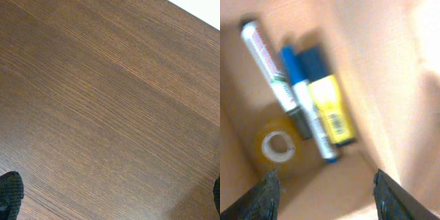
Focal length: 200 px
Q: Is the surface at 177,206 less than 71 cm from the camera? Answer in JSON.
A: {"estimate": true}
Q: What's the z-distance of the surface at 132,83 from the camera, in cm? Roughly is fine. Answer in JSON.
A: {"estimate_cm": 35}
Q: Does the surface at 74,149 lie beyond 80 cm of the camera? Answer in JSON.
A: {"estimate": false}
Q: Has the surface at 204,27 got more than 20 cm of space between it and the camera? Answer in JSON.
A: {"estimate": true}
Q: Need depth of the surface at 137,66 from the camera. Use cm. Roughly is fine. Answer in JSON.
A: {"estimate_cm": 35}
Q: From where this photo was taken, how far away is the surface at 147,22, in cm? Roughly is fine. Answer in JSON.
A: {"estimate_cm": 35}
Q: I'm wondering how far the surface at 177,206 is from the surface at 147,22. Use cm. Roughly is fine. Answer in JSON.
A: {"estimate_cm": 33}
